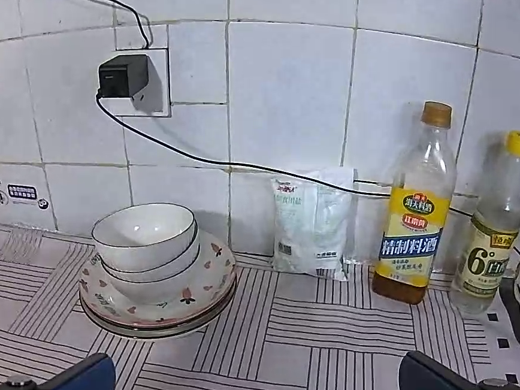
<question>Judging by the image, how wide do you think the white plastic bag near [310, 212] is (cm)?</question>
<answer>9.4 cm</answer>
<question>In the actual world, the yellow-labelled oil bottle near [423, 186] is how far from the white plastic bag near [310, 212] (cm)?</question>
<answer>14.9 cm</answer>
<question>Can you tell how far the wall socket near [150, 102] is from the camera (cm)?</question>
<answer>55.1 cm</answer>
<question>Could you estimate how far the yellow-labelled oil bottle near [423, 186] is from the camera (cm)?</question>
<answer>48.6 cm</answer>
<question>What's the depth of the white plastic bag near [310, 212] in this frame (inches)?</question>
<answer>22.2 in</answer>
